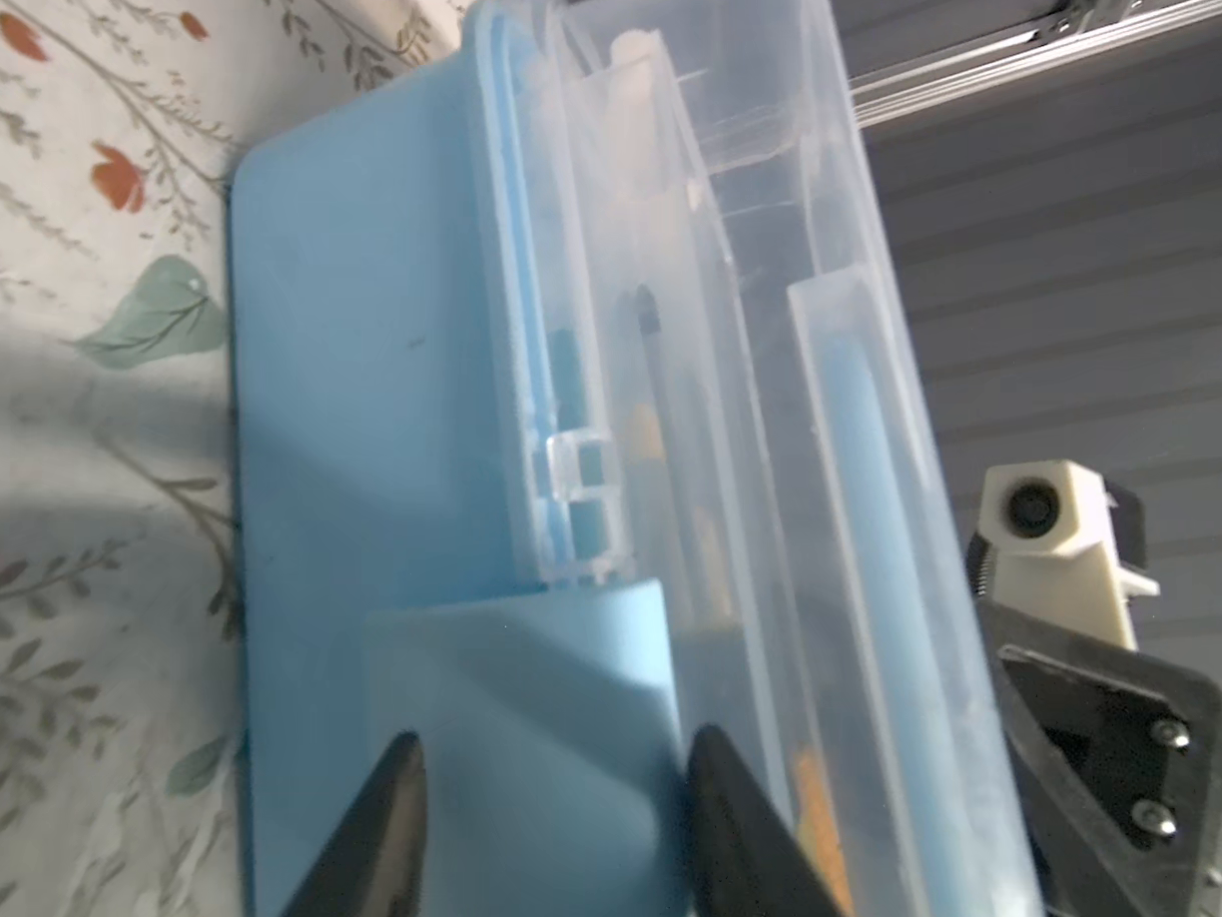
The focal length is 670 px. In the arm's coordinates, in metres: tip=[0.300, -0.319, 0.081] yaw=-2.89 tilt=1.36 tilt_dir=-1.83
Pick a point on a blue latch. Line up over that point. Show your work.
Blue latch: pixel (505, 666)
Spot straight below the gripper: (179, 789)
Offset right in the image ≈ -0.013 m, after correcting for the viewing angle (in raw pixels, the point is right of the landing spot)
Offset up in the image ≈ 0.011 m
Image right, in the arm's axes = (cos(yaw), sin(yaw)) = (cos(-2.89), sin(-2.89)) = (-0.969, -0.249)
Image up, in the arm's axes = (-sin(yaw), cos(yaw)) = (0.249, -0.969)
Move = offset right × image right + offset up × image up = -0.013 × (-0.969, -0.249) + 0.011 × (0.249, -0.969) = (0.015, -0.007) m
New position = tip + move = (0.300, -0.319) + (0.015, -0.007) = (0.315, -0.326) m
Distance to move = √(0.015² + (-0.007)²) = 0.017 m
Lined up already (within 0.02 m)? 0.017 < 0.02, so yes
